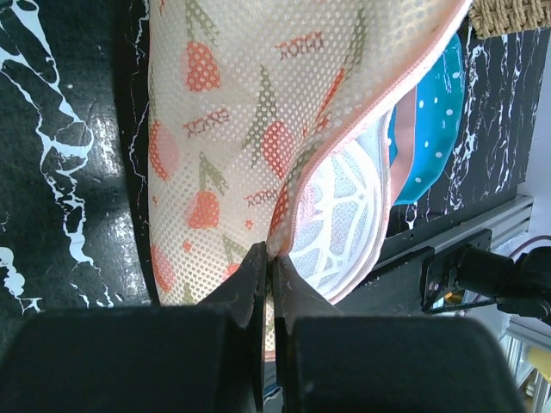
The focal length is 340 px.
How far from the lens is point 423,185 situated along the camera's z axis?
14.45 inches

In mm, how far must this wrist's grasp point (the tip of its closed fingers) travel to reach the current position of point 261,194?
32

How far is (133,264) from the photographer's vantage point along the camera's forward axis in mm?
213

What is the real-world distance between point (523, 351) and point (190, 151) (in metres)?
1.04

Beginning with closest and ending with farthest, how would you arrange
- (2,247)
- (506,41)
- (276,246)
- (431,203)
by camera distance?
1. (276,246)
2. (2,247)
3. (431,203)
4. (506,41)

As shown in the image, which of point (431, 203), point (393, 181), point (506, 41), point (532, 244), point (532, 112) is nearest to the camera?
point (393, 181)

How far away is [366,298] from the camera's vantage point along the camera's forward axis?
0.38 m

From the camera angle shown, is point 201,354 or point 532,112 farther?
point 532,112

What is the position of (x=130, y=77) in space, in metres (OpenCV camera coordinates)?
(-0.084, -0.075, 0.190)

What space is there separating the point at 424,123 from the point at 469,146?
0.474 ft

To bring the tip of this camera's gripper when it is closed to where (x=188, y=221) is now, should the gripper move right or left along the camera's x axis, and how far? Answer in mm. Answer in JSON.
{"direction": "left", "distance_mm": 46}

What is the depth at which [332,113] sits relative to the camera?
0.381 feet

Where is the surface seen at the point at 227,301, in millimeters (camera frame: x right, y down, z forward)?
(-13, 23, 86)

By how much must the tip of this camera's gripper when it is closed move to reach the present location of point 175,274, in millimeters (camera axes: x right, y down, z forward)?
(-57, 19, 47)

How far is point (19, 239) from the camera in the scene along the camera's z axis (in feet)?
0.57

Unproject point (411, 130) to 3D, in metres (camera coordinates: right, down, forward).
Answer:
(0.132, -0.077, 0.326)

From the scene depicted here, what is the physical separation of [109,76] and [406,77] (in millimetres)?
157

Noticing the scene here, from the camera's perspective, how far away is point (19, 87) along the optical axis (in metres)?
0.16

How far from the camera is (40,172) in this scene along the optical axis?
0.569 feet

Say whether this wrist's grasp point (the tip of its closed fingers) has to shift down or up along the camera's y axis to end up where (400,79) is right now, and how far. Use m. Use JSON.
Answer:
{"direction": "up", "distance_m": 0.062}

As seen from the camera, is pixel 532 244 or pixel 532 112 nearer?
pixel 532 112

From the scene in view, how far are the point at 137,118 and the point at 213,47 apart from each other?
6.9 centimetres

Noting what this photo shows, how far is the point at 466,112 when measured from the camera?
0.43 meters

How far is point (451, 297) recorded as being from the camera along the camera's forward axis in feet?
1.69

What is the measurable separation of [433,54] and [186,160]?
0.12 m

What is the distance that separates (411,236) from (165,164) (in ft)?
1.09

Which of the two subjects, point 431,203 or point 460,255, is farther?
point 460,255
